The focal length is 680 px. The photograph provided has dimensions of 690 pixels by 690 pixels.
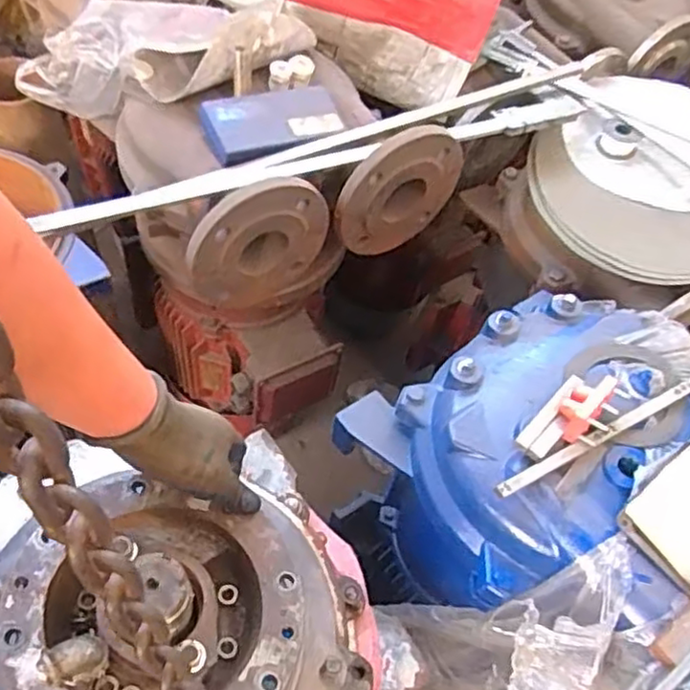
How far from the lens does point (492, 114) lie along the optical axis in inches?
36.61

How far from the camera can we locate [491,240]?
132.7 centimetres

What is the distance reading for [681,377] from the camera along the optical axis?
70.5 centimetres

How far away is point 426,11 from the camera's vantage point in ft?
3.195

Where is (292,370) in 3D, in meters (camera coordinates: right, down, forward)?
(-0.087, 0.045, 1.112)

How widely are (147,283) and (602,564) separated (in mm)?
876

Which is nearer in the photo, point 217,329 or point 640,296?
point 640,296

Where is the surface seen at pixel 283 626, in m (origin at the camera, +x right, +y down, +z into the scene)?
(-0.051, 0.236, 0.545)

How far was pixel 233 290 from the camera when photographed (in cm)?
82.3

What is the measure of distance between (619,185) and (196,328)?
66.3 cm

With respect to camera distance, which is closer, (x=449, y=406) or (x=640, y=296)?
(x=449, y=406)

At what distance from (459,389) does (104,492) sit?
0.357 metres

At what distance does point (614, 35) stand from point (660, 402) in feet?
2.733

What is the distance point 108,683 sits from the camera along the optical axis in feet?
1.642

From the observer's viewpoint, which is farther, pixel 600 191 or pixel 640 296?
pixel 600 191

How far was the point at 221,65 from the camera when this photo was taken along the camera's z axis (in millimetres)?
842

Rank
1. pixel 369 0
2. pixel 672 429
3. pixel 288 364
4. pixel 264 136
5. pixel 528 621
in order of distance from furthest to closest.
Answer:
1. pixel 288 364
2. pixel 369 0
3. pixel 264 136
4. pixel 672 429
5. pixel 528 621

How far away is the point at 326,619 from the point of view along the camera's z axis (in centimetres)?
62.7

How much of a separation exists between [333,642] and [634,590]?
274 mm

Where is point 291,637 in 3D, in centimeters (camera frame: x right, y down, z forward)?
(-4.5, 24.4, 54.1)

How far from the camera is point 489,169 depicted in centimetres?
108.5

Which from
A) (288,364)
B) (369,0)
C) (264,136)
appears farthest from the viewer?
(288,364)

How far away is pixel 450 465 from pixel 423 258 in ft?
2.659
